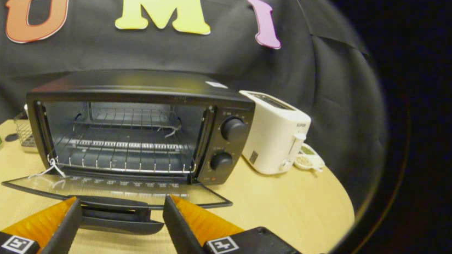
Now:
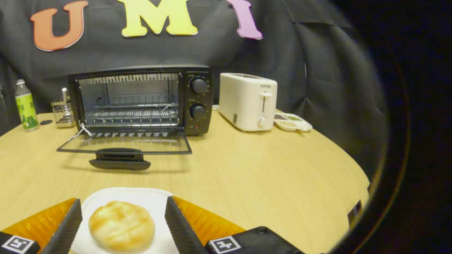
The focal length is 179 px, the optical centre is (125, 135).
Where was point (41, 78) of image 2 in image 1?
[10, 76]
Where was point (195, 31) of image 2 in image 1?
[208, 30]
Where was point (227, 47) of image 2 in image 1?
[241, 54]
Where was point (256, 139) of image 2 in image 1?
[272, 183]
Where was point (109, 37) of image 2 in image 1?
[98, 28]
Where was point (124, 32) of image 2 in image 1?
[118, 23]
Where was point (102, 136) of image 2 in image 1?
[80, 180]
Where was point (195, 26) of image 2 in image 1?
[207, 24]
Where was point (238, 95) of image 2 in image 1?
[265, 130]
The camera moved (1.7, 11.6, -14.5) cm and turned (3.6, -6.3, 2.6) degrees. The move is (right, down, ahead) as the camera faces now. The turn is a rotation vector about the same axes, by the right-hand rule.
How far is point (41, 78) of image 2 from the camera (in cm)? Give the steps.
Match in image 1: (10, 76)
Lens distortion: too large to triangulate
Estimated depth ≈ 75.4 cm
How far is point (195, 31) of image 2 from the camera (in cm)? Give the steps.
Match in image 1: (208, 30)
Lens distortion: too large to triangulate
Estimated depth ≈ 62.1 cm
